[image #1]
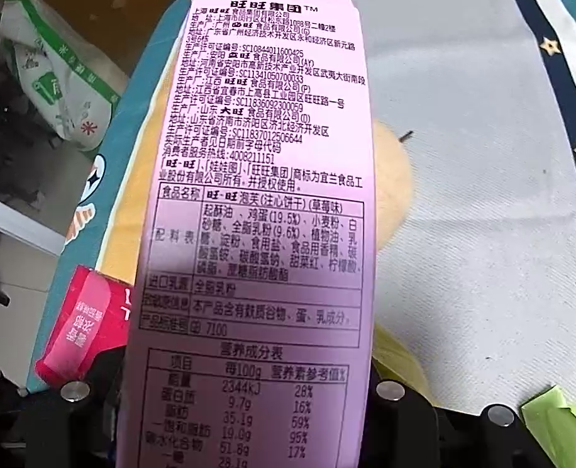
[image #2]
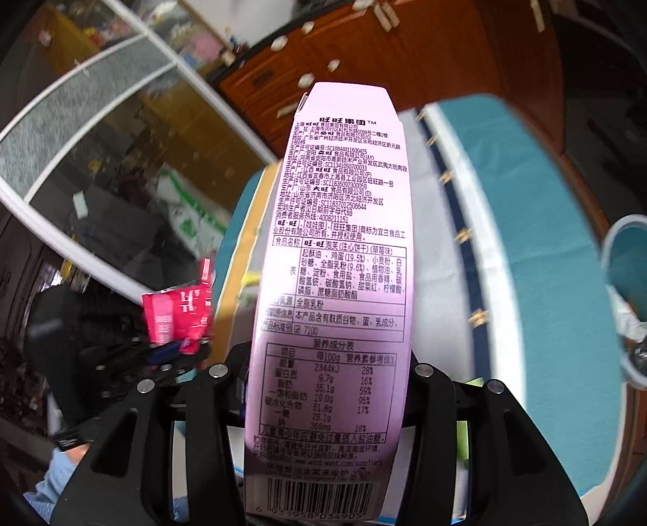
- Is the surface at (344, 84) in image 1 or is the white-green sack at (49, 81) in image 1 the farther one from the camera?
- The white-green sack at (49, 81) in image 1
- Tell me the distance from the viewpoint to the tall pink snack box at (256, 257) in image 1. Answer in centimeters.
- 8 centimetres
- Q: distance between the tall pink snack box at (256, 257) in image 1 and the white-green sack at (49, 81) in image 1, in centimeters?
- 108 centimetres
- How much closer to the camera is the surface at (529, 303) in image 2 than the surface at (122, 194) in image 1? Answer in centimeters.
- 16 centimetres
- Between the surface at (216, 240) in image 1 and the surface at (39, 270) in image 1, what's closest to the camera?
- The surface at (216, 240) in image 1
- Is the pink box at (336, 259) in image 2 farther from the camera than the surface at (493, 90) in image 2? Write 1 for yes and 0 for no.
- 0
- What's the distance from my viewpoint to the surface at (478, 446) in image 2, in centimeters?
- 5 centimetres
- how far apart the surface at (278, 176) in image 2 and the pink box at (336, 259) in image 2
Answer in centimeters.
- 48 centimetres
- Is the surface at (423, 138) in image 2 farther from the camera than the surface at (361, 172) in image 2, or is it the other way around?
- The surface at (423, 138) in image 2
